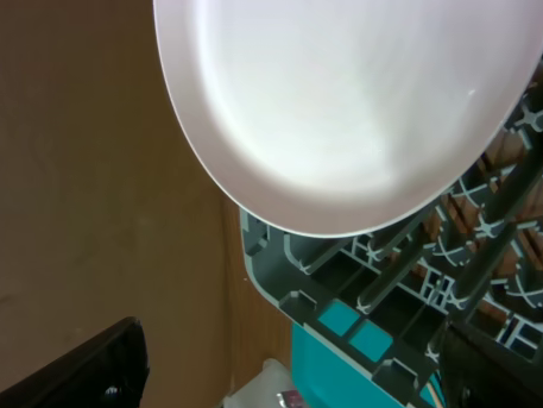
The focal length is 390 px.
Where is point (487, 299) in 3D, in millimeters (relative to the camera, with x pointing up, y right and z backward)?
(-70, 159, -275)

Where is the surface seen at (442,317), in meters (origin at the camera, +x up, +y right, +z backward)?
(-0.094, 0.142, -0.313)

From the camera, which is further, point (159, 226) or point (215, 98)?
point (159, 226)

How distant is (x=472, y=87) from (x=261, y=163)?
111mm

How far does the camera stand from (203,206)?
1.702 feet

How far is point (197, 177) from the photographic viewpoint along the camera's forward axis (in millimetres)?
487

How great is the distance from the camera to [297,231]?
17.2 centimetres

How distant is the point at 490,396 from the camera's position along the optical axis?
0.233ft

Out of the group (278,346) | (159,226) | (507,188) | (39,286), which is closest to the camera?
(507,188)

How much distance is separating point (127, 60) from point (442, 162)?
0.313 meters

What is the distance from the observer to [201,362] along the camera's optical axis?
2.361ft

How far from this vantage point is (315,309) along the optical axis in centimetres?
32.7

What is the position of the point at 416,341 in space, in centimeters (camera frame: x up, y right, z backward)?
(-10.7, 11.3, -29.5)

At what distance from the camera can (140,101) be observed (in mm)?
380

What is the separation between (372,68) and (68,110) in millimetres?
284

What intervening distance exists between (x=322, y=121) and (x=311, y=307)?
0.201 metres

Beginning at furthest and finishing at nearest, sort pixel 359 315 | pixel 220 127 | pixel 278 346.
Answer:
1. pixel 278 346
2. pixel 359 315
3. pixel 220 127

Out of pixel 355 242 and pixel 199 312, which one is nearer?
pixel 355 242

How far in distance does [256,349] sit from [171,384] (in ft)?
0.513

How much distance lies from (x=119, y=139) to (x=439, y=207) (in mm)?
300

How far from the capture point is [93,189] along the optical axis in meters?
0.391

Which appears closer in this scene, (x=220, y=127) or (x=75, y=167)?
(x=220, y=127)

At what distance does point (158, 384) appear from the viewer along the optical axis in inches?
25.69
